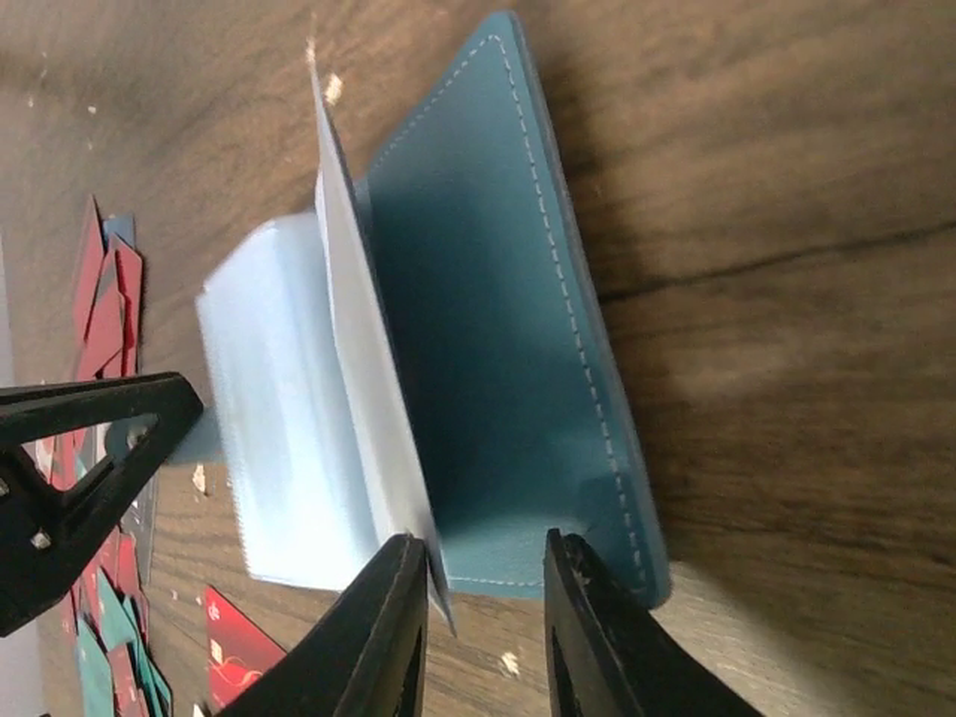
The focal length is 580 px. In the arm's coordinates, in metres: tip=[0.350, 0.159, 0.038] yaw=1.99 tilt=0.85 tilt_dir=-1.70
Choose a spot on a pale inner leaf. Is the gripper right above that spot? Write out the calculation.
Pale inner leaf: pixel (351, 329)
Going straight down, the gripper lands at: (549, 543)
Gap right in the picture ≈ -0.039 m
Gap up in the picture ≈ 0.039 m
Picture right, in the arm's axes = (cos(yaw), sin(yaw)) = (cos(1.99), sin(1.99)) = (-0.407, 0.913)
Picture up, in the arm's axes = (-sin(yaw), cos(yaw)) = (-0.913, -0.407)
Move = gap right × picture right + gap up × picture up = -0.039 × (-0.407, 0.913) + 0.039 × (-0.913, -0.407) = (-0.020, -0.051) m
Goal = tip + move = (0.350, 0.159) + (-0.020, -0.051) = (0.330, 0.108) m
Distance to move = √((-0.020)² + (-0.051)²) = 0.055 m
Lined up (within 0.02 m)? 0.055 ≥ 0.02, so no
